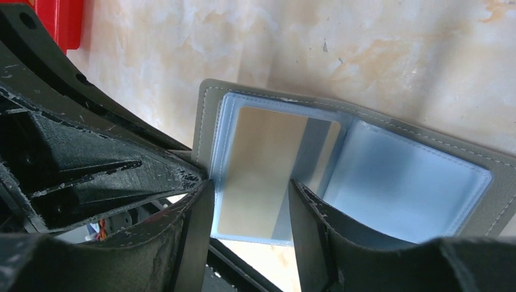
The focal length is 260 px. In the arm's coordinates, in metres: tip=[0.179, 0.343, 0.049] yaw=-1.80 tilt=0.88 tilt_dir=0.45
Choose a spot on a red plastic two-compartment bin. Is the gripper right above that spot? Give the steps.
Red plastic two-compartment bin: pixel (58, 12)
Spot straight below the gripper: (251, 184)
Gap right in the picture ≈ -0.242 m
Gap up in the picture ≈ 0.124 m
Picture right, in the arm's axes = (cos(yaw), sin(yaw)) = (cos(-1.80), sin(-1.80)) = (-0.227, -0.974)
Picture up, in the arm's axes = (-sin(yaw), cos(yaw)) = (0.974, -0.227)
Move = gap right · picture right + gap up · picture up = -0.242 · (-0.227, -0.974) + 0.124 · (0.974, -0.227) = (0.176, 0.208) m
Target = tip + move = (0.179, 0.343) + (0.176, 0.208) = (0.355, 0.551) m
Length of the move = √(0.176² + 0.208²) = 0.272 m
Lined up (within 0.02 m)? 0.272 ≥ 0.02, so no
